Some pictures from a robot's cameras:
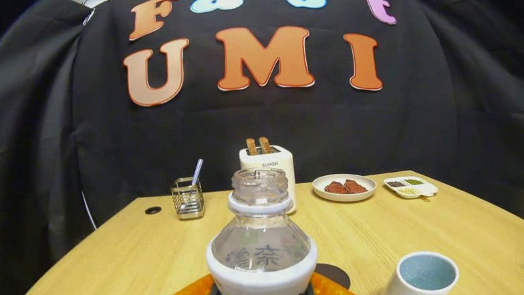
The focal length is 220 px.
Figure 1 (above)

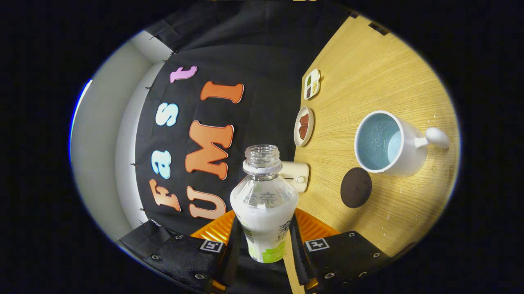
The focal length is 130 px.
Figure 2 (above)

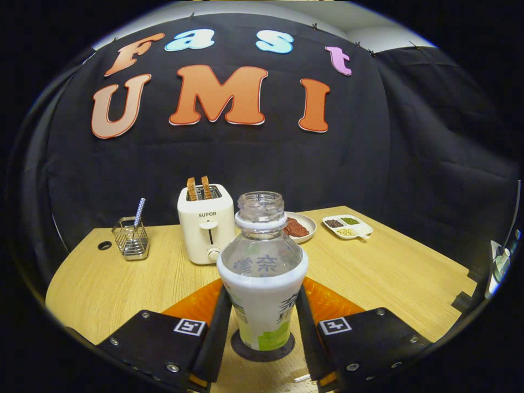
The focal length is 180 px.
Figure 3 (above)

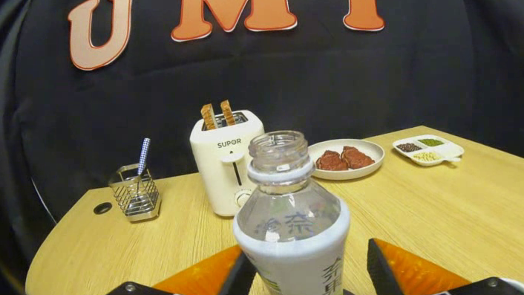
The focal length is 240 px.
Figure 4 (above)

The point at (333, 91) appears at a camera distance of 659 millimeters.
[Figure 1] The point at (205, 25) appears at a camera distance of 700 millimeters.
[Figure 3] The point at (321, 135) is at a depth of 704 millimeters.
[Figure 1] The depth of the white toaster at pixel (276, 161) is 449 millimeters.
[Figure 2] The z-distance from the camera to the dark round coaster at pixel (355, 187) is 225 millimeters.
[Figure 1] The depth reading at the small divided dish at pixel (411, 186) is 546 millimeters.
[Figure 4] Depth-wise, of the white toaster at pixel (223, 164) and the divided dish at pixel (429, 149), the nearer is the white toaster.
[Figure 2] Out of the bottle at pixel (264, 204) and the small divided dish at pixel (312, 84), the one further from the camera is the small divided dish.
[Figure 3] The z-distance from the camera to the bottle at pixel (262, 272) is 92 millimeters.
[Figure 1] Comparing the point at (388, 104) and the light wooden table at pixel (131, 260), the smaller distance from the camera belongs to the light wooden table at pixel (131, 260).
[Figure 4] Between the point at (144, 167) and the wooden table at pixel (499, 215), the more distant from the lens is the point at (144, 167).
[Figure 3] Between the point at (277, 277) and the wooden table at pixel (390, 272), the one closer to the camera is the point at (277, 277).
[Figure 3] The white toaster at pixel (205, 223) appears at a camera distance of 312 millimeters.
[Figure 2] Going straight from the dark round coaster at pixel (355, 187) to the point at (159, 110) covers 1212 millimeters.
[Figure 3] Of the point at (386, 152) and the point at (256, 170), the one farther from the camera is the point at (386, 152).
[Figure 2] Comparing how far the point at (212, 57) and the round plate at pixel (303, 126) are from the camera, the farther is the point at (212, 57).
